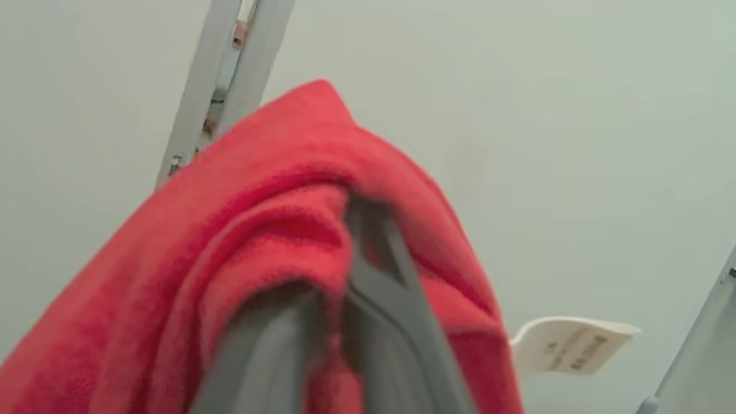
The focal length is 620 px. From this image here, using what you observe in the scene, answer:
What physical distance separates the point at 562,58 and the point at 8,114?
676 mm

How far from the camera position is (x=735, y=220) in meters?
1.148

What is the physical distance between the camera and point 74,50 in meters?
0.576

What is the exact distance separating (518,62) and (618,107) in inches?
7.95

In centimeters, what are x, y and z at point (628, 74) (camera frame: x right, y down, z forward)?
(37.0, -18.9, 89.3)

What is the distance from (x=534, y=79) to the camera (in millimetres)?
827

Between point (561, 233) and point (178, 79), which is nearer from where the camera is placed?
point (178, 79)

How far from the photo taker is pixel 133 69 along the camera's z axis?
61.1 cm

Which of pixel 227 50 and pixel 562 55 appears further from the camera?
pixel 562 55

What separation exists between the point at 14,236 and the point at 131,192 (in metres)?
0.129

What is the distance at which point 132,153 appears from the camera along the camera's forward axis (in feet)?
2.129

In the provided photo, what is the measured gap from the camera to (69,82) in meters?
0.587

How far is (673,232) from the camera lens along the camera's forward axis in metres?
1.090

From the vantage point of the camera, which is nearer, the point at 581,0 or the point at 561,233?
the point at 581,0

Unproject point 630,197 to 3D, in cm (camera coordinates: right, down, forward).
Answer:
(40.8, -1.7, 100.5)

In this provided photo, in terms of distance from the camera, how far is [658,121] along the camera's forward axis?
960 mm

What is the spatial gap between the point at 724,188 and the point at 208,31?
36.07 inches
